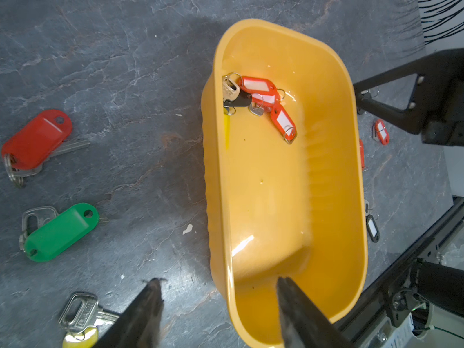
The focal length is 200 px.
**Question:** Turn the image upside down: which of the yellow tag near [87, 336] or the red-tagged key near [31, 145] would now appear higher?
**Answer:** the yellow tag

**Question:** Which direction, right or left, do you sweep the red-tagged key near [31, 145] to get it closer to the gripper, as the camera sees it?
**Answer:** right

